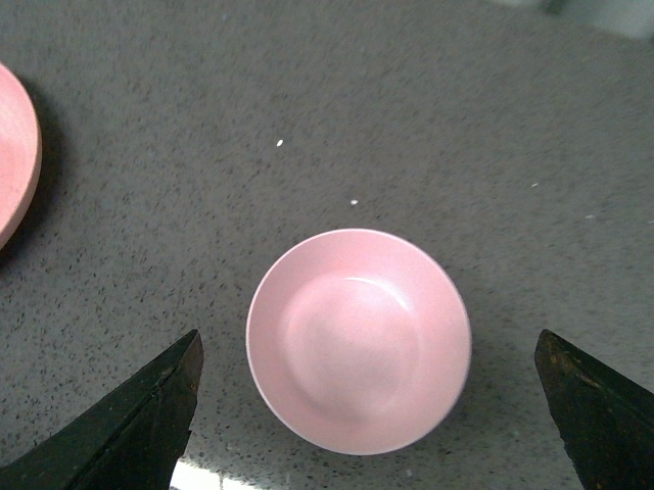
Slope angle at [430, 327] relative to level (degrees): 64°
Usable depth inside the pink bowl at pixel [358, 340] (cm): 4.1 centimeters
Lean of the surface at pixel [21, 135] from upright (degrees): 47°
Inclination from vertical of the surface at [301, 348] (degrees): 82°
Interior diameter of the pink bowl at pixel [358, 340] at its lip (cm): 11.6 centimeters
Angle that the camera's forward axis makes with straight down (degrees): 23°
